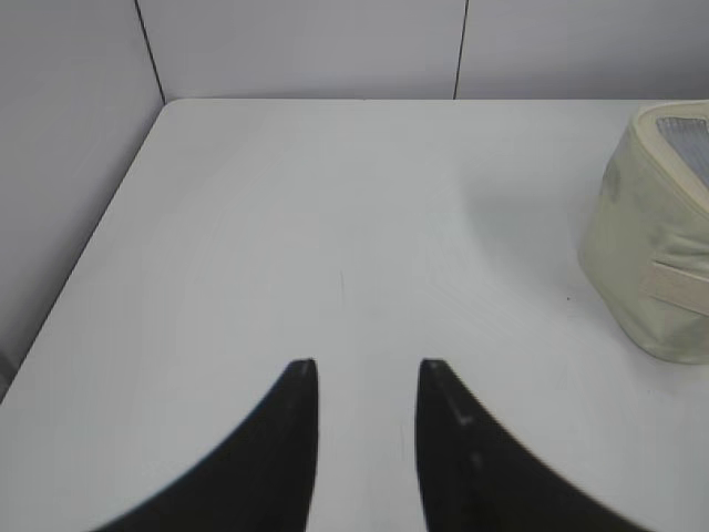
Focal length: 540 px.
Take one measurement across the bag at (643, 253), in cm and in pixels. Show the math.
Actual span ≈ 18.4 cm
Opposite edges: (643, 109), (643, 349)
Span in the image = 349 - 109 = 240 px
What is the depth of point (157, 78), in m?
0.71
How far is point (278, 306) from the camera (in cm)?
46.6
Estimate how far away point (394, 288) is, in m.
0.48
